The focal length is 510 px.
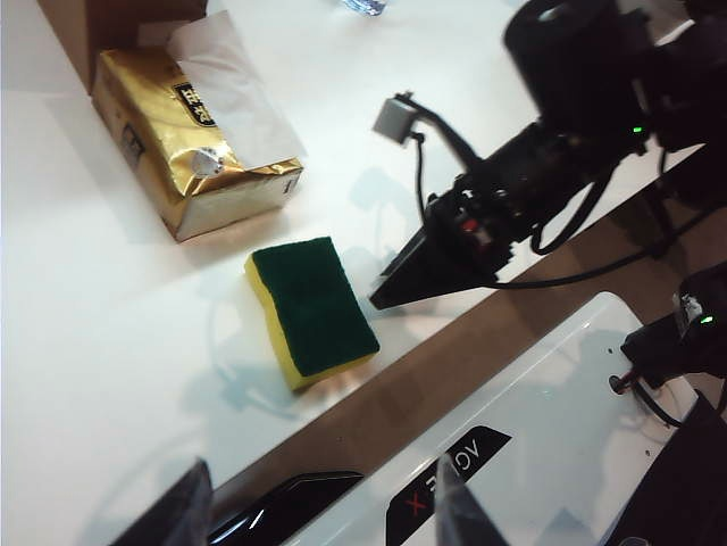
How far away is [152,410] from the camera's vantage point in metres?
0.333

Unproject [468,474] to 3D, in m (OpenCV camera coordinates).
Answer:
(0.076, 0.159, 0.411)

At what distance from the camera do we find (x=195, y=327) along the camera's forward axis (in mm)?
369

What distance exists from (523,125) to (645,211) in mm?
1848

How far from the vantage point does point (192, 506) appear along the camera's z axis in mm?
86

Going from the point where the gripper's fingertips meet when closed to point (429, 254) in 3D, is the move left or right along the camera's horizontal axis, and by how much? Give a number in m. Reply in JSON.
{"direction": "right", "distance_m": 0.046}

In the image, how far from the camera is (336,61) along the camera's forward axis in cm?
56.5

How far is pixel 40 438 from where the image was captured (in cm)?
30.1

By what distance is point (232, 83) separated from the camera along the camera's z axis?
15.90 inches

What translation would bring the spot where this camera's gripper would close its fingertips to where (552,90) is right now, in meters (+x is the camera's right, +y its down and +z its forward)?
(0.111, -0.142, 0.199)

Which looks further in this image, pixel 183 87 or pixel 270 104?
pixel 270 104

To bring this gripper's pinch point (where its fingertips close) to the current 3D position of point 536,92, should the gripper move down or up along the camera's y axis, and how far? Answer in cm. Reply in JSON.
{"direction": "up", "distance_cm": 14.3}

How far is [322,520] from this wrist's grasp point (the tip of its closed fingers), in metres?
0.290

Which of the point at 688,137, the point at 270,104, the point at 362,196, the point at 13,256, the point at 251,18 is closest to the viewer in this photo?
the point at 688,137

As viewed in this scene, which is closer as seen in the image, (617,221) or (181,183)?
(181,183)

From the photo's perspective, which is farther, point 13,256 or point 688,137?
point 13,256

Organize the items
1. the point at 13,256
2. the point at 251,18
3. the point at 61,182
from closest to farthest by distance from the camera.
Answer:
the point at 13,256, the point at 61,182, the point at 251,18

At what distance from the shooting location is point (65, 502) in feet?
0.960

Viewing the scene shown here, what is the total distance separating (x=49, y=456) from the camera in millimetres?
299

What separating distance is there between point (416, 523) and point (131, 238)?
0.293m

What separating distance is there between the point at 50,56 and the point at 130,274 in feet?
0.664

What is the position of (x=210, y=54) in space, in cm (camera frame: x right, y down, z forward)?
(-12.7, -17.2, 40.6)

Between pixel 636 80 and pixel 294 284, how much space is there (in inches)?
10.12

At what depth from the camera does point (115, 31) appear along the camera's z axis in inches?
14.74

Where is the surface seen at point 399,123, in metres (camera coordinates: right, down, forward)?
(0.016, -0.093, 0.316)

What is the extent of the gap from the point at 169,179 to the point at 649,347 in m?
0.480

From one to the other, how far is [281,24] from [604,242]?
5.755 feet
